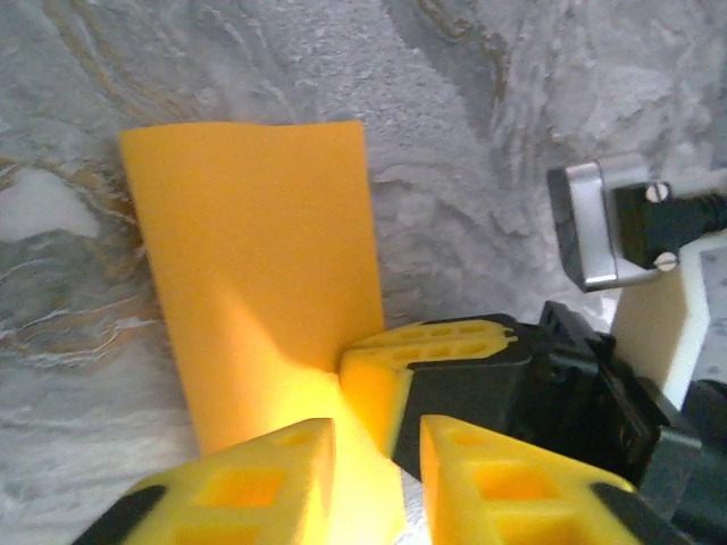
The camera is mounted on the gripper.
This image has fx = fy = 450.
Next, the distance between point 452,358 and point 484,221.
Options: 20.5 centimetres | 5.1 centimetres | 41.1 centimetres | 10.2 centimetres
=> 10.2 centimetres
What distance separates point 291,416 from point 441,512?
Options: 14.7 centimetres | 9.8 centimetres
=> 9.8 centimetres
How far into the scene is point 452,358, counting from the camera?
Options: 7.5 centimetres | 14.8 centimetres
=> 14.8 centimetres
